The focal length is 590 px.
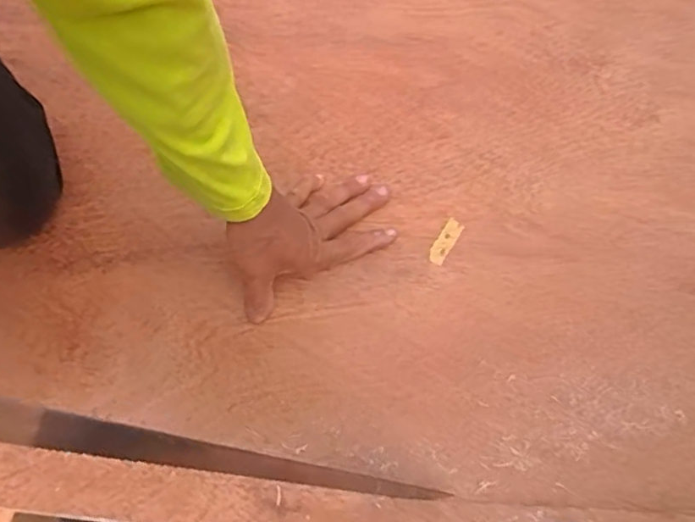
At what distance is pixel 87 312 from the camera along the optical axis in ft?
1.758

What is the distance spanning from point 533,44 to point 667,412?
41.4cm

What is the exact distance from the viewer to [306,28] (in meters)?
0.700

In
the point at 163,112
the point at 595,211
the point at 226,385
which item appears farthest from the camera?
the point at 595,211

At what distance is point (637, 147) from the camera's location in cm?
59.4

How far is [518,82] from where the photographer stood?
2.105 feet

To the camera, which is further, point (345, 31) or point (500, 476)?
point (345, 31)

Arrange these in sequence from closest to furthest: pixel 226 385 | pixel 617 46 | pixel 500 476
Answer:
pixel 500 476 < pixel 226 385 < pixel 617 46

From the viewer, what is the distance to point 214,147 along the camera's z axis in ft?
1.352

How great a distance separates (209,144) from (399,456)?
268mm

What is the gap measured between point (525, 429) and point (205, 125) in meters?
0.324

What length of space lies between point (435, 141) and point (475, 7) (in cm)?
20.9

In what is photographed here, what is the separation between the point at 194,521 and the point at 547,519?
0.829 ft

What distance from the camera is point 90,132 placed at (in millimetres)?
640

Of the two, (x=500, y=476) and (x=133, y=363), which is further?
(x=133, y=363)

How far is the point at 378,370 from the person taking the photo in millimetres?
489

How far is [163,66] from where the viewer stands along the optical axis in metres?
0.341

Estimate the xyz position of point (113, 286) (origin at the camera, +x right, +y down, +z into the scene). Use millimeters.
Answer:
(-215, 24, 547)

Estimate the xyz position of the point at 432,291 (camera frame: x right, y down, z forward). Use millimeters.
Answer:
(74, 26, 522)

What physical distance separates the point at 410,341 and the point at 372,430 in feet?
0.268

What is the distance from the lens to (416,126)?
24.24 inches

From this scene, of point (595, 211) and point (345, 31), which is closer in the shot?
point (595, 211)

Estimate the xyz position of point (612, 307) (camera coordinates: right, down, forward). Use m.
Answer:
(0.224, 0.039, 0.504)
